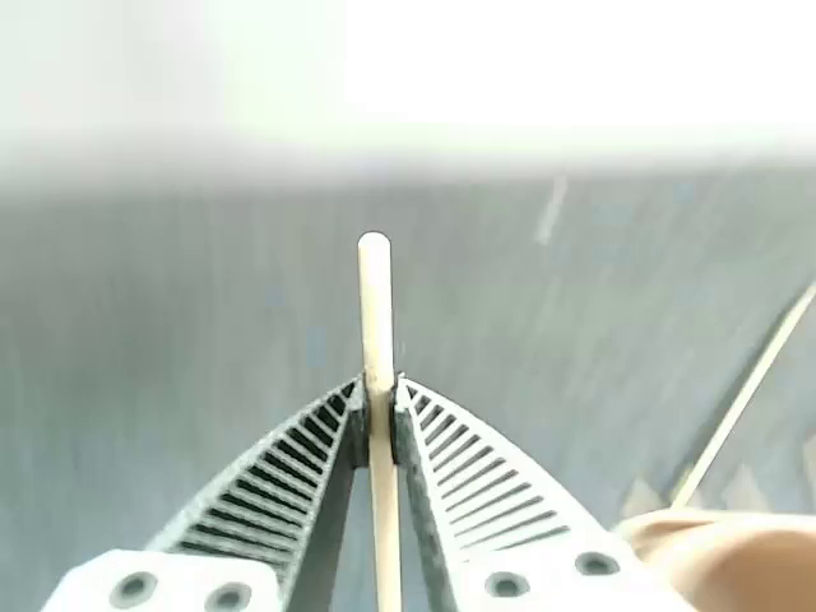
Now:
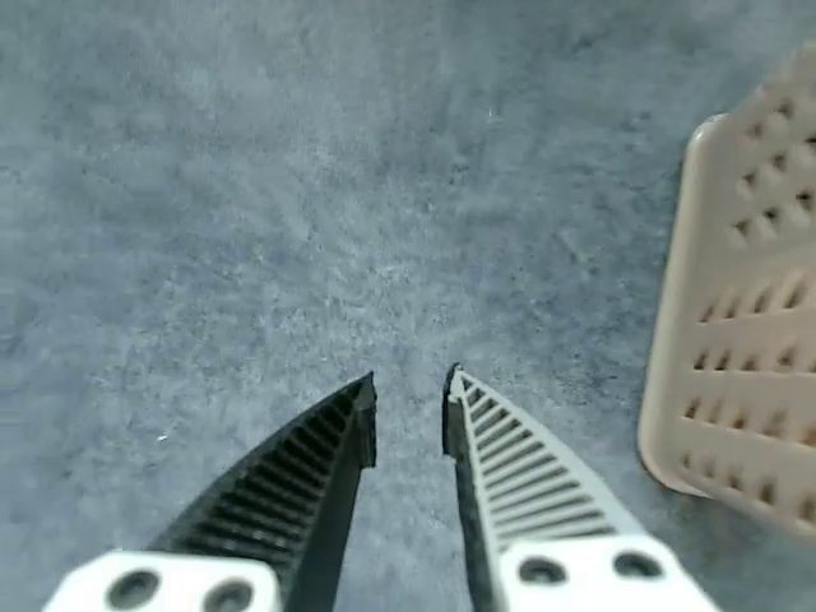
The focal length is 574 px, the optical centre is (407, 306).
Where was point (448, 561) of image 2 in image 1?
out of view
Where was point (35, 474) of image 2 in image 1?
out of view
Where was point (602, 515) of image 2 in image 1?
on the gripper
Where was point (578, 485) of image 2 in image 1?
on the gripper
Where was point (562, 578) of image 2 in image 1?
on the gripper
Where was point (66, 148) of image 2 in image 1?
out of view
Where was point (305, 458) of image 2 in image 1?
on the gripper
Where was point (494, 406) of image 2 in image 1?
on the gripper
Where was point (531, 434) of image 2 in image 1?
on the gripper
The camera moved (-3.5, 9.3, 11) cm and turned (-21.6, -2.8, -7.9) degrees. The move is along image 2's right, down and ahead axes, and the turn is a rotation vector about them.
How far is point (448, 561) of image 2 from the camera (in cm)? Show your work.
Match in image 1: out of view, so can't triangulate
Depth by eye ≈ 21.0 cm
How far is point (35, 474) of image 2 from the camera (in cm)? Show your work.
Match in image 1: out of view, so can't triangulate
Depth by eye ≈ 22.5 cm
